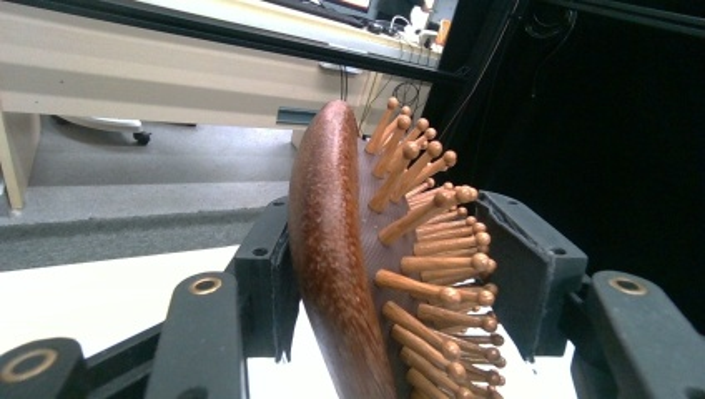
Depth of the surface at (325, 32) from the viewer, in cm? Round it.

124 centimeters.

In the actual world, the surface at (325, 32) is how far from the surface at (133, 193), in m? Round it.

0.92 meters.

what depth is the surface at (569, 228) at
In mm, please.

1227 millimeters.

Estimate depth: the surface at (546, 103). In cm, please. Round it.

127 centimeters.

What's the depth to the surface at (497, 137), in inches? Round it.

56 inches.

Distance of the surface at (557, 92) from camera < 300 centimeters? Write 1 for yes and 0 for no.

1

